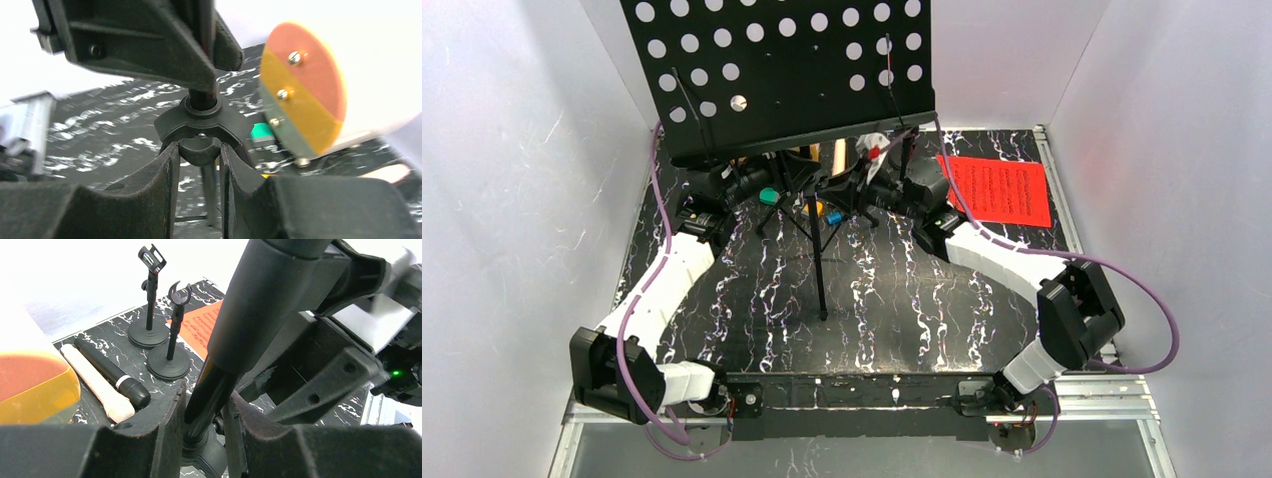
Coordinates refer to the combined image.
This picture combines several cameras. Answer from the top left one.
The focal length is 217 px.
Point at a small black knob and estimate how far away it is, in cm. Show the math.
Pixel: (200, 149)
Endpoints: (200, 136), (200, 166)
Size in pixels = 166 - 136 = 30 px
Actual size: about 2.0 cm
Depth = focal length * actual size / size in pixels = 217 * 2.0 / 30 = 14.5 cm
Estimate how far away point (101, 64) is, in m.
0.121
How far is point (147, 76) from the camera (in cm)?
11.8
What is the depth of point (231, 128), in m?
0.144
